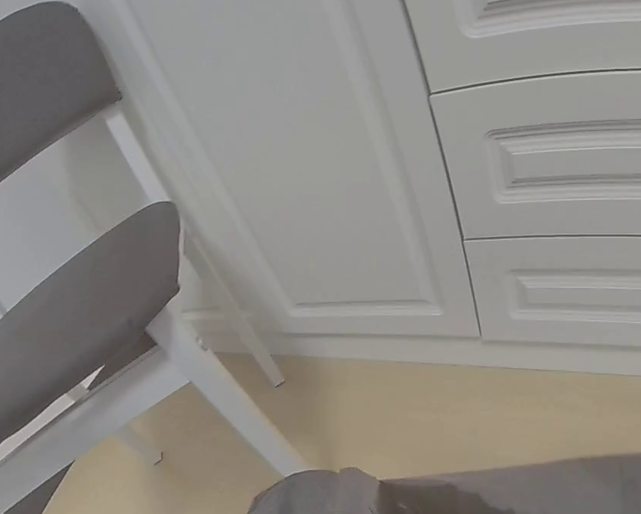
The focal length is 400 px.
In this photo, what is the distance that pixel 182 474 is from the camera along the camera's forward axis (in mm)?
705

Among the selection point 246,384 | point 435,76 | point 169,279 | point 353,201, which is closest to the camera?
point 169,279

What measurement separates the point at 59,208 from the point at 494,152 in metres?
0.894

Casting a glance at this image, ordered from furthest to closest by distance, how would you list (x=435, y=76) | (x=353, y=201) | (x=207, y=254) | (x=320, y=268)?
(x=207, y=254) → (x=320, y=268) → (x=353, y=201) → (x=435, y=76)

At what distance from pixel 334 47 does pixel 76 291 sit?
374 mm

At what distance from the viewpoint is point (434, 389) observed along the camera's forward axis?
2.073ft

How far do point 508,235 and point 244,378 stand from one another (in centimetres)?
65.5

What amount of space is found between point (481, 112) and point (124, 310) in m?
0.380

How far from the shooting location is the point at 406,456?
0.542 metres

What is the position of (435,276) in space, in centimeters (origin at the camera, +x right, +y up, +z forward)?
(16.3, -2.4, 55.4)

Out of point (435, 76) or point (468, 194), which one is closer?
point (435, 76)

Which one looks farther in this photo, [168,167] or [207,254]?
[207,254]

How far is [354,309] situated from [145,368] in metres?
0.419

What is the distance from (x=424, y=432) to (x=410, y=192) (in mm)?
365

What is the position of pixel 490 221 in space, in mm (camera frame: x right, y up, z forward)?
(204, 51, 465)

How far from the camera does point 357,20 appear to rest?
1.328ft

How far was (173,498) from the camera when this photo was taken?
0.660 meters

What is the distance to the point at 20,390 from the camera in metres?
0.261

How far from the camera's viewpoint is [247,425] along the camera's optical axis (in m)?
0.362

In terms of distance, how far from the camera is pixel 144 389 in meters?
0.311

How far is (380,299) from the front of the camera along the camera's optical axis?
0.631 meters

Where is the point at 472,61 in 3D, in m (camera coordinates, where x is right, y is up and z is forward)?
(0.142, 0.201, 0.377)

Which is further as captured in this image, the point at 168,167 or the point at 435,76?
the point at 168,167
